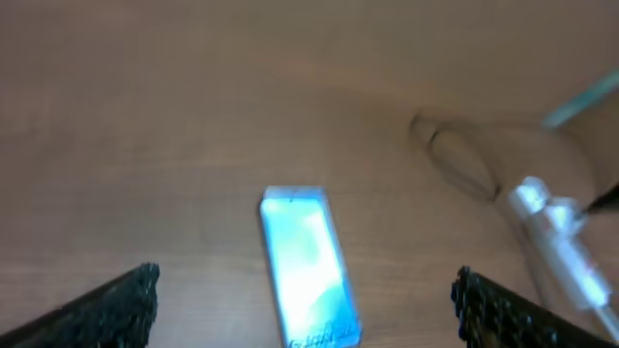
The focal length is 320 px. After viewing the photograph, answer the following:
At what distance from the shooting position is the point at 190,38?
0.43m

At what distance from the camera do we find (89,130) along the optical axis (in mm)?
294

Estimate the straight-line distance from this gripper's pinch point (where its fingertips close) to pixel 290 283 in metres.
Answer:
0.20

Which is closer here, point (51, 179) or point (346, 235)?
point (51, 179)

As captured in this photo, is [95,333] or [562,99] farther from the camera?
[562,99]

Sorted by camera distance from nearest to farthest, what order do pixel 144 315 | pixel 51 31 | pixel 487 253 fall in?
pixel 144 315, pixel 51 31, pixel 487 253

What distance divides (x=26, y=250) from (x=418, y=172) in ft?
1.47

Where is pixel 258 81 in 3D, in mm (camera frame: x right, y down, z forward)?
(-72, -129, 436)

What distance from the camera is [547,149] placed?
734 millimetres

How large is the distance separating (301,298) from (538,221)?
0.46m

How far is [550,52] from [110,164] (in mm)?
839

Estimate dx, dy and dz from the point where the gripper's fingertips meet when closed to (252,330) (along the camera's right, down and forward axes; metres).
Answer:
(-0.046, 0.095, 0.163)

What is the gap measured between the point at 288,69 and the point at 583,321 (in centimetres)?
56.1

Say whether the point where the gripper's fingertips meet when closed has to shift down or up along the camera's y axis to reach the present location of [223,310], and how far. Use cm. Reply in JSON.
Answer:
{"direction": "down", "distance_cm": 7.8}

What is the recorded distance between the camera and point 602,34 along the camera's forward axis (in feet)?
2.14

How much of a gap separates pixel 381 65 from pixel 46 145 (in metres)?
0.54

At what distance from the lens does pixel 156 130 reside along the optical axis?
32.5 centimetres

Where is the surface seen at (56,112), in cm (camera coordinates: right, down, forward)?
(-23.8, -5.8, 29.1)

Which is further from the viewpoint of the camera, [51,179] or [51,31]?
[51,31]

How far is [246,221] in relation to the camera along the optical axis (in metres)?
0.31

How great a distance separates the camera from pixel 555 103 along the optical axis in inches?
32.68

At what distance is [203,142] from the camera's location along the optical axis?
34.1 centimetres

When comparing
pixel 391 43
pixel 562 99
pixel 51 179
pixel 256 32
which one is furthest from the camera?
pixel 562 99

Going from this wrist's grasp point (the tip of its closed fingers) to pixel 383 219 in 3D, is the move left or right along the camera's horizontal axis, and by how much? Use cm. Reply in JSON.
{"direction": "right", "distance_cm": 9.1}

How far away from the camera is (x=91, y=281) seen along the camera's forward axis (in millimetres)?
231

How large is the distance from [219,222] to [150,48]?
24.6 cm

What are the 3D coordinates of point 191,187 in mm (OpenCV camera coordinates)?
(-116, 12, 306)
